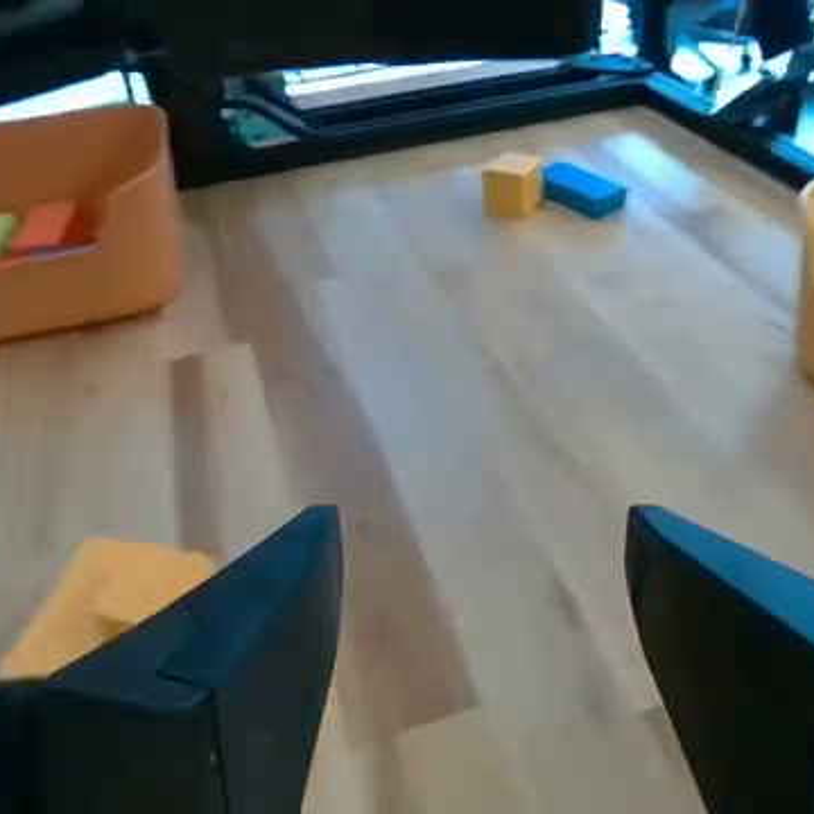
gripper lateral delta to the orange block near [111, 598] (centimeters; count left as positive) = 11.0
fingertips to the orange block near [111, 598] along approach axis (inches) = 4.0
